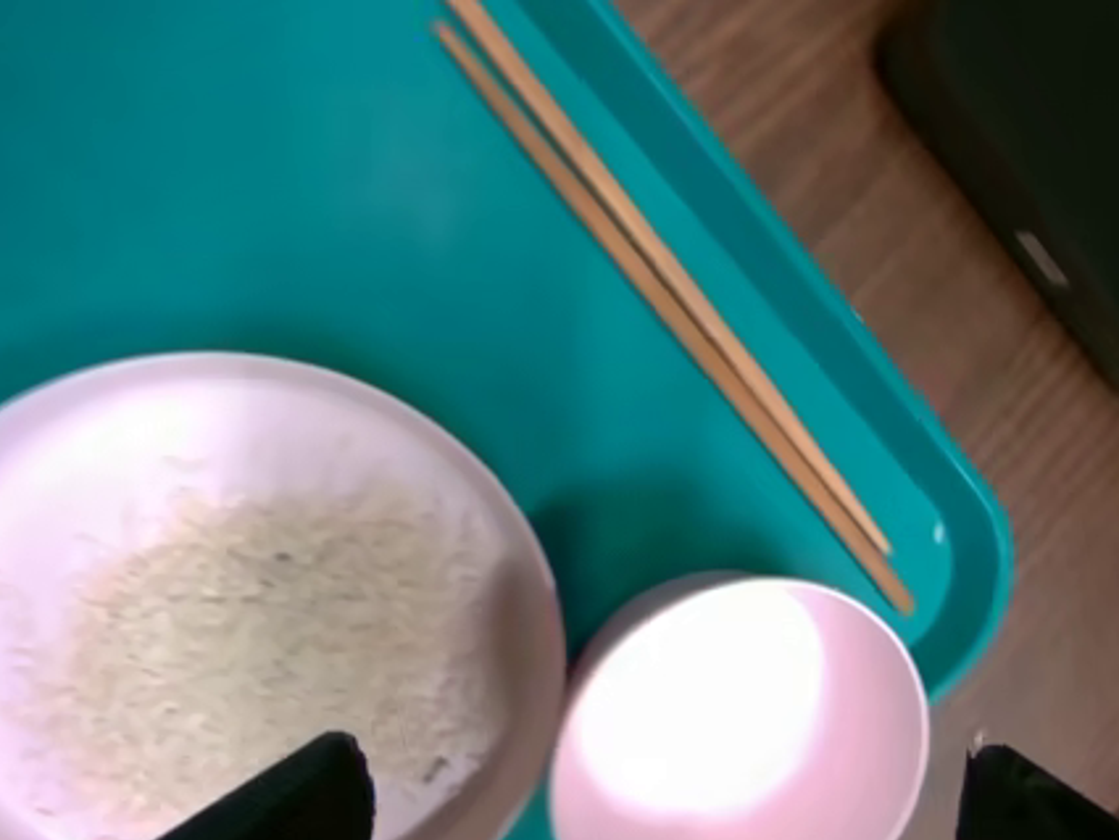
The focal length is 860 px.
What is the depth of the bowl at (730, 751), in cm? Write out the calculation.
Real size ≈ 11.5 cm
Edges: (558, 744), (922, 780)
Size in the image = sqrt((922 - 558)^2 + (780 - 744)^2) = 366 px
Depth = focal length * real size / size in the image = 860 * 11.5 / 366 = 27.0 cm
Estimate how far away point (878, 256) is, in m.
0.285
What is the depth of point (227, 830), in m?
0.070
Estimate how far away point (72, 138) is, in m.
0.225
